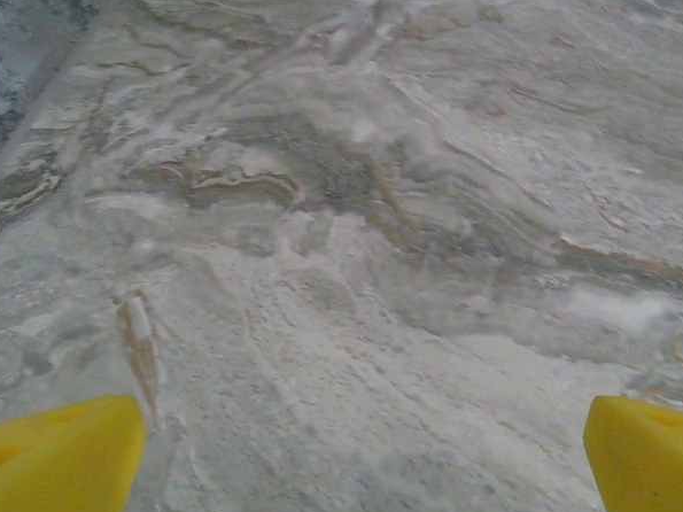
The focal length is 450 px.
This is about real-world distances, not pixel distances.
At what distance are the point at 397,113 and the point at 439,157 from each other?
0.111 feet

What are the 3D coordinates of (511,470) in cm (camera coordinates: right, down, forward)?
(5.6, 7.0, 14.6)

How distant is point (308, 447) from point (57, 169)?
182 millimetres

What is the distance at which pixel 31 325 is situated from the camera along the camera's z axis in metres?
0.185

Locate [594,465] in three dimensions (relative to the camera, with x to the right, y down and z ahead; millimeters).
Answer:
(51, 43, 90)

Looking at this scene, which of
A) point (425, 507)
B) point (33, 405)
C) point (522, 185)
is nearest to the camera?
point (425, 507)

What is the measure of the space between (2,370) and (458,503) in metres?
0.177

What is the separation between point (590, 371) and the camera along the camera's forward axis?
158 millimetres

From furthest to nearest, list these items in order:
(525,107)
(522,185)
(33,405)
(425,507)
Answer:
(525,107), (522,185), (33,405), (425,507)

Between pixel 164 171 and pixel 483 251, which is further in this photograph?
pixel 164 171

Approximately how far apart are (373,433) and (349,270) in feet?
0.206

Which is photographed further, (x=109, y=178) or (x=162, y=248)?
(x=109, y=178)

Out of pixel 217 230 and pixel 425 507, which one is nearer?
pixel 425 507

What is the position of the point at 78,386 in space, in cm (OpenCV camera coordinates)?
(-10.0, 5.0, 17.2)

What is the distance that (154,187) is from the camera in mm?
213

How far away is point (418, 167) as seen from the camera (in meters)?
0.205

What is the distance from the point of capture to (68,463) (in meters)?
0.073

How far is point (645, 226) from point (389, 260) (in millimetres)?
106

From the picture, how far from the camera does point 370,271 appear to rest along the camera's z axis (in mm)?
183

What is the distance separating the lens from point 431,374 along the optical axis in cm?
16.2

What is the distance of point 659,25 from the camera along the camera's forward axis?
0.763ft

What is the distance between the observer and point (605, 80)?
0.717 feet

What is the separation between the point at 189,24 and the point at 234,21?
2.7 centimetres
